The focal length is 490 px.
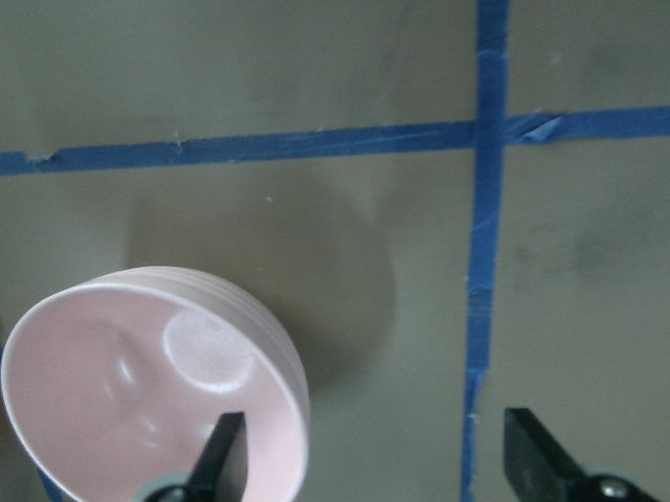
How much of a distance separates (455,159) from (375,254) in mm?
48

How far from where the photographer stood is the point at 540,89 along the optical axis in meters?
0.163

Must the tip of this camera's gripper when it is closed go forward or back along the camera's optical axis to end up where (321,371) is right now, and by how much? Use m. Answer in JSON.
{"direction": "forward", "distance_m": 0.062}

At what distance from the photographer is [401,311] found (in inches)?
8.03

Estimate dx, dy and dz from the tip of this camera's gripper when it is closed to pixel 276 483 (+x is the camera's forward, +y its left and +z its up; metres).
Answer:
(0.033, 0.036, -0.035)

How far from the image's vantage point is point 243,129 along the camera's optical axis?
18.4cm

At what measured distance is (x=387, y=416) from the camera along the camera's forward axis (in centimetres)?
22.7

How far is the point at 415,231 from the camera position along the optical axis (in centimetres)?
18.9

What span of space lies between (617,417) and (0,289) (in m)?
0.289

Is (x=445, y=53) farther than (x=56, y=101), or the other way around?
(x=56, y=101)

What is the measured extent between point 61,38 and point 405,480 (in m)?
0.245

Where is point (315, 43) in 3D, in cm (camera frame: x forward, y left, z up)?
(16.8, 0.7, 7.3)

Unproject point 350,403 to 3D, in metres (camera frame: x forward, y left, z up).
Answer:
(0.227, -0.006, -0.071)

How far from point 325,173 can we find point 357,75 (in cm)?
3.7

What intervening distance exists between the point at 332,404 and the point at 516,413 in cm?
10.5

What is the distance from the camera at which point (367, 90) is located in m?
0.172

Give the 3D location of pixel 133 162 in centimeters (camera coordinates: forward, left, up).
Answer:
(19.7, 8.2, 3.7)

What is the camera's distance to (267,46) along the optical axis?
171mm

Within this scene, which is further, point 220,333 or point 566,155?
point 220,333

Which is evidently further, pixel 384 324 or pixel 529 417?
pixel 384 324

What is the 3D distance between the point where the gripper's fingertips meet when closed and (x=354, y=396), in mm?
66

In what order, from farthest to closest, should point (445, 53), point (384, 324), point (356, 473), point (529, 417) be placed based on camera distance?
point (356, 473) > point (384, 324) > point (445, 53) > point (529, 417)

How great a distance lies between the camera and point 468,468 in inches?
9.11

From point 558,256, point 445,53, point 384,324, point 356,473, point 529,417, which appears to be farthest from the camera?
point 356,473

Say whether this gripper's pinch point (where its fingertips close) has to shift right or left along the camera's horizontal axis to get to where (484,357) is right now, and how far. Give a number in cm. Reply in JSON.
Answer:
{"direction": "right", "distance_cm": 5.1}

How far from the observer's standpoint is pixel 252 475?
0.208 meters

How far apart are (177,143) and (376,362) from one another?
0.124 meters
